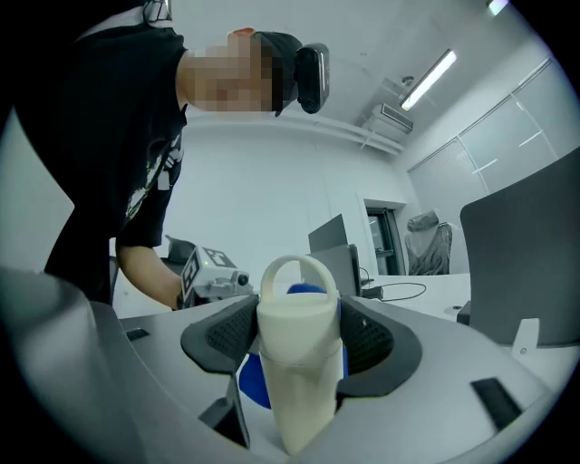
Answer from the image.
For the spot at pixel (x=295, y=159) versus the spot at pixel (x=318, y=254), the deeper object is the spot at pixel (x=295, y=159).
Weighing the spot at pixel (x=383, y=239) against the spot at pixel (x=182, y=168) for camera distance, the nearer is the spot at pixel (x=182, y=168).
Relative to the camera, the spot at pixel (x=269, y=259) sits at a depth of 5 feet.
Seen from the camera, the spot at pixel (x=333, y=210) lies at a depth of 6 feet.
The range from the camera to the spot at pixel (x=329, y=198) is 6 feet.
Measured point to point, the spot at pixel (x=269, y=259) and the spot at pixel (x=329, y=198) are 3 feet apart.
